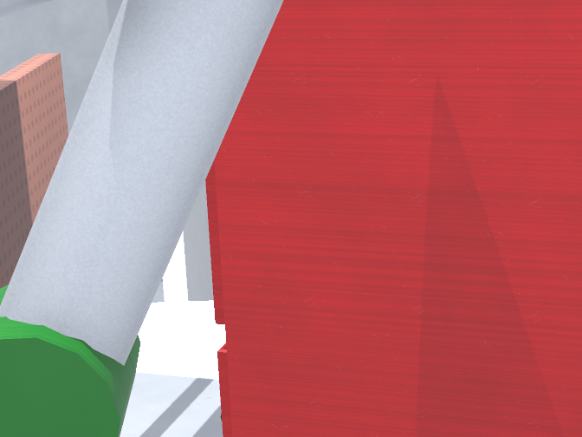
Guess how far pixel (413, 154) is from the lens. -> 0.489 m
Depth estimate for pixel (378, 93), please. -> 0.486 m
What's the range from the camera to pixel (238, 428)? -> 0.555 m
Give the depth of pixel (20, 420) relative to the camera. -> 0.428 m
